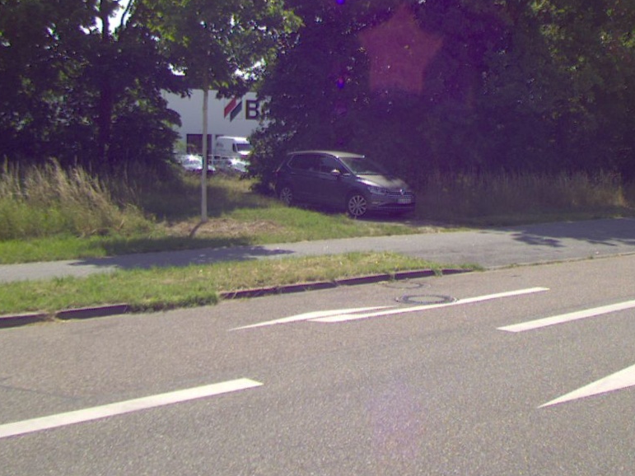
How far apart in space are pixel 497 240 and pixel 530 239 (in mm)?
868

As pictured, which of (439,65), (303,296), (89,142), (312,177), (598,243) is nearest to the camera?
(303,296)

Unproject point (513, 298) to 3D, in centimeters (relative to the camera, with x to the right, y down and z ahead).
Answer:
(237, 70, 990)

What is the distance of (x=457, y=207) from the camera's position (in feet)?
72.2

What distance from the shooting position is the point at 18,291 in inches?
361

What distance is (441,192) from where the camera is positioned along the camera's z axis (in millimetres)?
23296

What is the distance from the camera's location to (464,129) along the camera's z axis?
84.2 feet

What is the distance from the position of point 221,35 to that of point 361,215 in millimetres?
6062

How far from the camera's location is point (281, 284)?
10588mm

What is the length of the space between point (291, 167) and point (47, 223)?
894 centimetres

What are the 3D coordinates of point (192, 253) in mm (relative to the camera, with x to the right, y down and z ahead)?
(-1982, 228, 13163)

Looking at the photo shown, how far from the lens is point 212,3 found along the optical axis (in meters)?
16.3

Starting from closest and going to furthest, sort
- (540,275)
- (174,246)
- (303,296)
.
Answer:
1. (303,296)
2. (540,275)
3. (174,246)

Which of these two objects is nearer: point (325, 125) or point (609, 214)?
point (609, 214)

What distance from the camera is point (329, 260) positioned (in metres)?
12.2

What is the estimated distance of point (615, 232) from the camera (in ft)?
60.8

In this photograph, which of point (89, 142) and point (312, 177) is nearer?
point (312, 177)

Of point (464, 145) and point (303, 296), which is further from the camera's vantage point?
point (464, 145)

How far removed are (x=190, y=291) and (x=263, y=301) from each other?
87cm

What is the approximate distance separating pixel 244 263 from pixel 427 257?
3448mm

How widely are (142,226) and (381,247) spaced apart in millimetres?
4560

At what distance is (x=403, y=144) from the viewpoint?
2639 cm

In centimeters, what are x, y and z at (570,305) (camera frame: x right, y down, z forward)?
(288, 74, 931)
